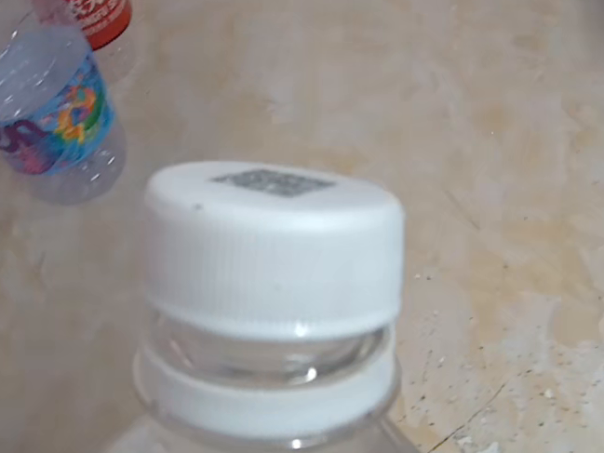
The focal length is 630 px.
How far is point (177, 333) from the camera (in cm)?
7.1
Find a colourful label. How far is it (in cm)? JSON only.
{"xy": [43, 142], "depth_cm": 36.5}
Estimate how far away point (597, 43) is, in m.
0.426
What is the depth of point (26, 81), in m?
0.339
